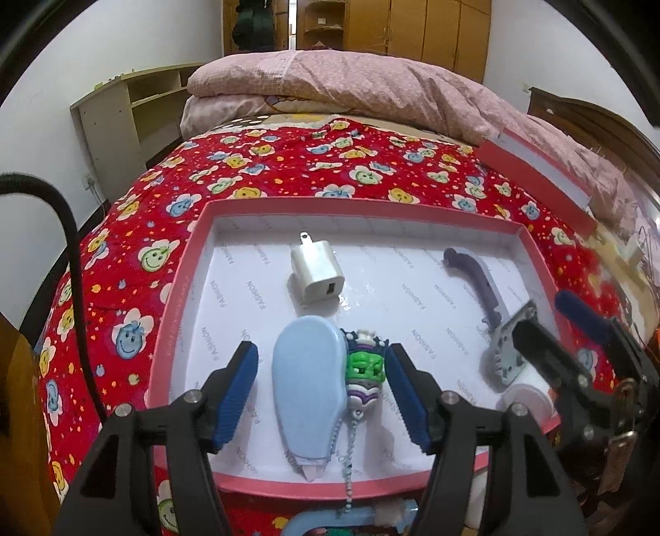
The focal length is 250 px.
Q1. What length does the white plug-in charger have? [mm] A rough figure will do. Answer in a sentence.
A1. The physical length of the white plug-in charger comes to roughly 48 mm.

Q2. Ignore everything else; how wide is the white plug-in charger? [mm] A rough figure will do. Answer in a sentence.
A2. The white plug-in charger has a width of 27 mm.

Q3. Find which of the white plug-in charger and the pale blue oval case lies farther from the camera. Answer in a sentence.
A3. Of the white plug-in charger and the pale blue oval case, the more remote from the camera is the white plug-in charger.

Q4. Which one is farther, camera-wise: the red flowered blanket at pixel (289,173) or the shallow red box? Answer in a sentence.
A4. Of the red flowered blanket and the shallow red box, the camera is farther from the red flowered blanket.

